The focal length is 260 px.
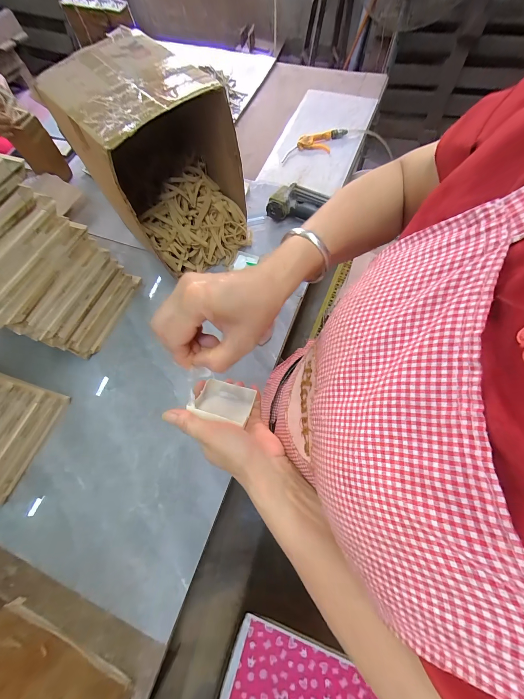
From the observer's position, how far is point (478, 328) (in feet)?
0.42

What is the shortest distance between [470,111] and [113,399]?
781 mm

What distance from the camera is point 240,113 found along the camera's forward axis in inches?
41.15

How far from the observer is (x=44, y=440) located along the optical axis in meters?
0.63

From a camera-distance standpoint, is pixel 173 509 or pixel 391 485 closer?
pixel 391 485

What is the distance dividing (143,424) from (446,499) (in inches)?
25.53

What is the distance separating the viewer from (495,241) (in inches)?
5.62

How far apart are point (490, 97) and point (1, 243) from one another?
26.23 inches

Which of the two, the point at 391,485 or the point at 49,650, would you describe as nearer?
the point at 391,485

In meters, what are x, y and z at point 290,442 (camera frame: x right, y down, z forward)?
(0.031, 0.101, 0.285)

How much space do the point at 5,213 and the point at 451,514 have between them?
0.67 metres

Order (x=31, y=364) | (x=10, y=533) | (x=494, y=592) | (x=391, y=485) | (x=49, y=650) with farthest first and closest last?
(x=31, y=364) > (x=10, y=533) > (x=49, y=650) > (x=391, y=485) > (x=494, y=592)

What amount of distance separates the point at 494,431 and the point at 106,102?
0.69 metres

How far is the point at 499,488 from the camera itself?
0.10 m

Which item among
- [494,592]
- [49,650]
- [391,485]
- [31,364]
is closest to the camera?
[494,592]

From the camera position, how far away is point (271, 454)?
0.917ft

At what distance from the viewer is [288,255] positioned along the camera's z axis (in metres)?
0.25

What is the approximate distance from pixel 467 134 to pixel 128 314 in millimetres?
747

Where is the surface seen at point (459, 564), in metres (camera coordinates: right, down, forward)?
(0.085, 0.093, 0.113)

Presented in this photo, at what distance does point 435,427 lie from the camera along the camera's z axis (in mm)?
132

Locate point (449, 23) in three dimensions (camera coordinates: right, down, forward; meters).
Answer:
(1.048, -1.823, 1.459)

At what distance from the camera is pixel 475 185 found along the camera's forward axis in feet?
0.54
